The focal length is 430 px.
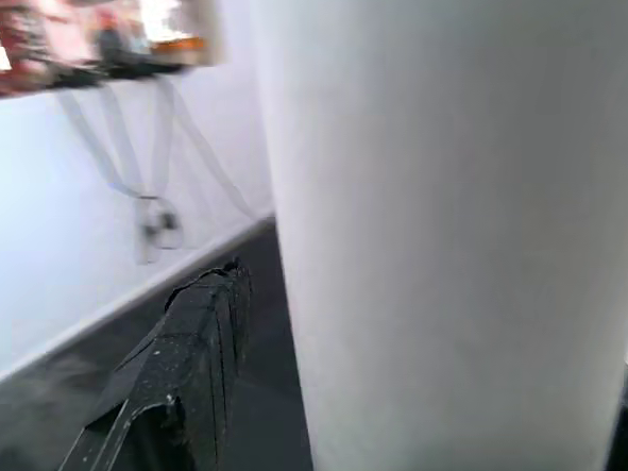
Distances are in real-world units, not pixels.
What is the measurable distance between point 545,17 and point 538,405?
45 mm

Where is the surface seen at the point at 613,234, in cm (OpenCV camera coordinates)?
(3.1, 0.0, 4.4)

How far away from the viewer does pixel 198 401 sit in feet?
0.219

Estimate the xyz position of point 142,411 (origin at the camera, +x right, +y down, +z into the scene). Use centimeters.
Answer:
(-2.4, 2.5, 6.0)

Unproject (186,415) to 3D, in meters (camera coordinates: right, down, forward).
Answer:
(-0.018, 0.026, 0.063)

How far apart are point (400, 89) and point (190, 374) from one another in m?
0.051

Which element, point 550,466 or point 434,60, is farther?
point 550,466

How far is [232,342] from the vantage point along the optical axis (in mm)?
84

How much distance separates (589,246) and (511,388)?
20mm

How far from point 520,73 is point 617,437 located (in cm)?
5.7

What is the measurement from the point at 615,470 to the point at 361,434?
0.123 ft

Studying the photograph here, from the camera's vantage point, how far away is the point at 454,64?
0.118ft

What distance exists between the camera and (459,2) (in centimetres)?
3.4

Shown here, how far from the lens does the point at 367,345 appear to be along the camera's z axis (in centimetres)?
5.5

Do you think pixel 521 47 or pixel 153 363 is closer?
pixel 521 47

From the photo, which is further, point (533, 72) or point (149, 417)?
point (149, 417)

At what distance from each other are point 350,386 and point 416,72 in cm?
4.1

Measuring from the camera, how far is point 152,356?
68 millimetres

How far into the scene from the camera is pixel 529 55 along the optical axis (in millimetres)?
35

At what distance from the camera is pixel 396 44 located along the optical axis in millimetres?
37

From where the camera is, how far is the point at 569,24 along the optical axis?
0.034 m
